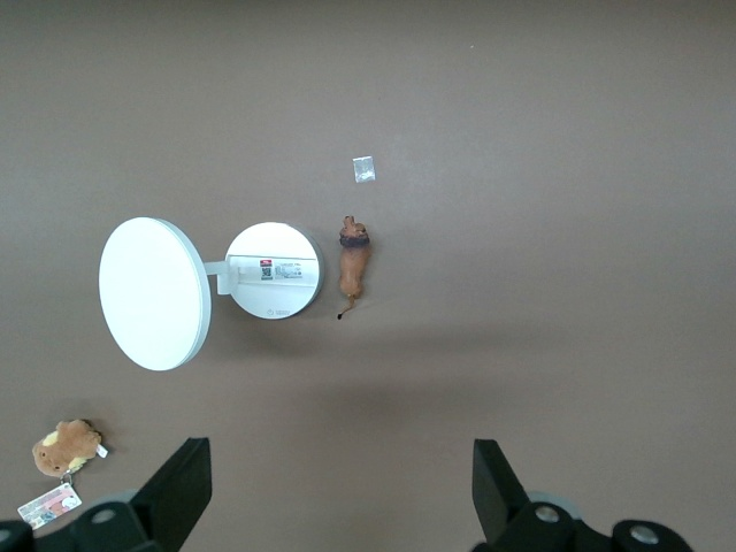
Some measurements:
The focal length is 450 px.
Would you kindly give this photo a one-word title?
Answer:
Tabletop
How far does the hand need to go straight ahead to be even with the small pale scrap @ (365, 169), in m?
Answer:
0.406 meters
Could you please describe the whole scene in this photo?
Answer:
A plain grey-brown surface holds a white device made of two round discs joined by a short arm, with a small brown animal figure beside it and a small shiny pale square nearby. A brown and yellow plush toy with a printed tag lies towards the lower left. Two dark gripper fingers reach in from the bottom edge.
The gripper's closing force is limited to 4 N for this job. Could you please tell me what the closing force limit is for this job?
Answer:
The closing force limit is 4 N.
What's the left-right and up-down distance between where the gripper is pointing and the small pale scrap @ (365, 169), in m?
Answer:
0.002 meters to the right, 0.166 meters up
